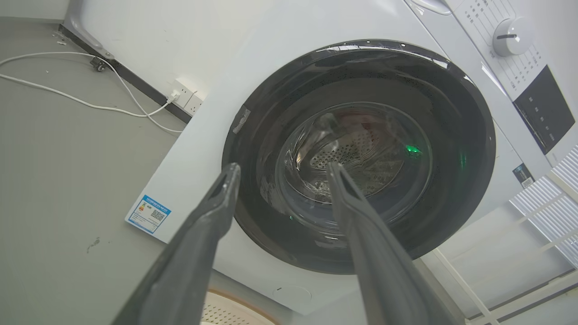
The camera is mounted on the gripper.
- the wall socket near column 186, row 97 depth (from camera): 40.4 in
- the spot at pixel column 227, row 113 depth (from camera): 15.3 in
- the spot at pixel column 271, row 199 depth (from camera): 18.4 in
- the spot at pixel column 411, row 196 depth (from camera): 18.3 in
